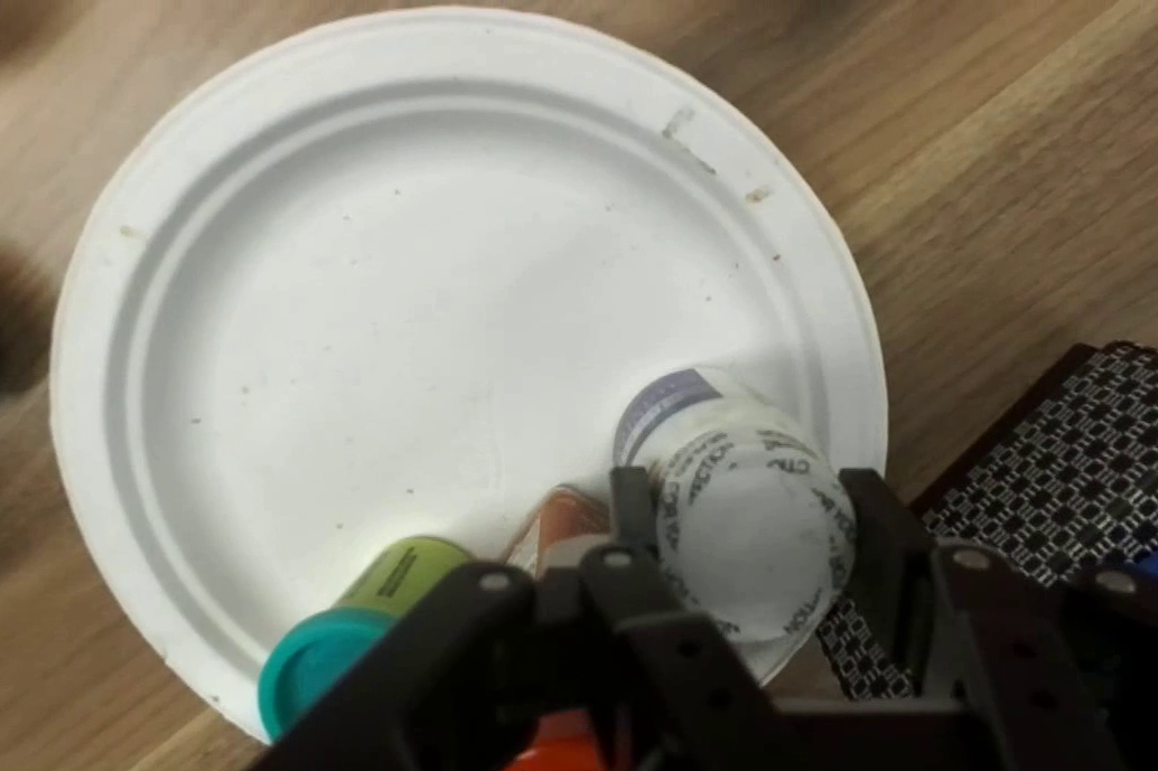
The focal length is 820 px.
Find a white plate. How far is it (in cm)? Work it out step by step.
Pixel: (451, 222)
Edge pixels: (64, 480), (789, 164)
Size in the image = √((789 - 64)² + (480 - 164)²) = 791 px
Actual size ≈ 20.4 cm
Distance = focal length × actual size / size in the image = 820 × 20.4 / 791 = 21.1 cm
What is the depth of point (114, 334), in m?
0.205
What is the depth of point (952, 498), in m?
0.228
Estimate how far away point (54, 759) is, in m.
0.264
